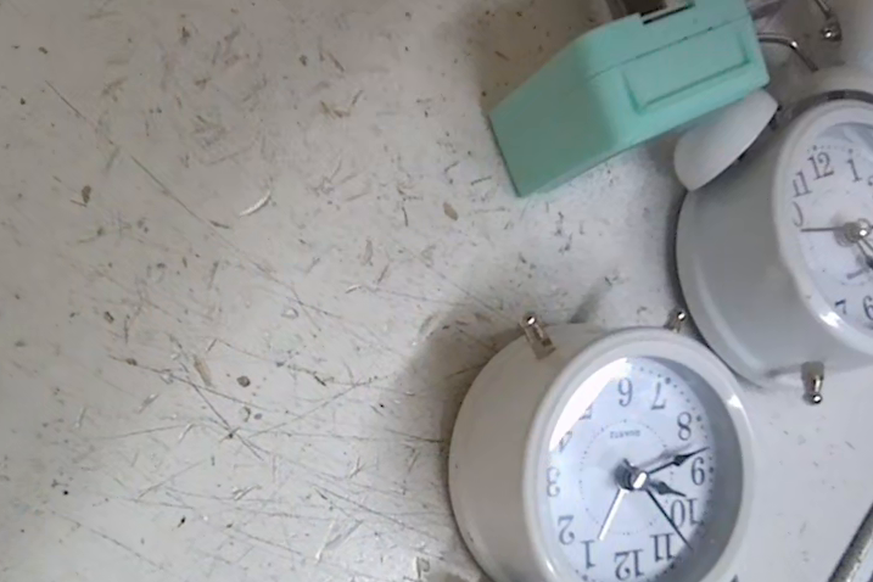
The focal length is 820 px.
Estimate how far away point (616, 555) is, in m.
0.235
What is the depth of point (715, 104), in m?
0.230
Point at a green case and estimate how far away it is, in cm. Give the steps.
Location: (643, 74)
Edges: (599, 27), (650, 139)
Size in pixels = sqrt((650 - 599)^2 + (139 - 27)^2) = 123 px
Real size ≈ 3.1 cm
Distance from the camera = focal length * real size / size in pixels = 820 * 3.1 / 123 = 20.7 cm
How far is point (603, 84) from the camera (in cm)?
21.9
